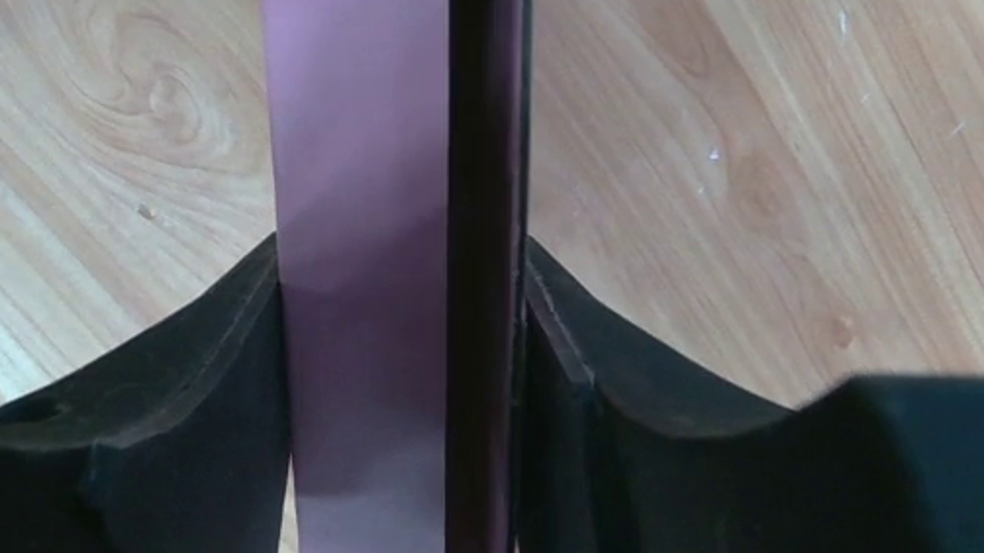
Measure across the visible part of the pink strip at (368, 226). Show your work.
Real size ≈ 2.1 cm
Edges: (279, 226), (445, 226)
Size in pixels = 445 - 279 = 166 px
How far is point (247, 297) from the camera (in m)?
0.113
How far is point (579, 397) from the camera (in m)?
0.078
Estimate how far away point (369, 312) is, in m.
0.107
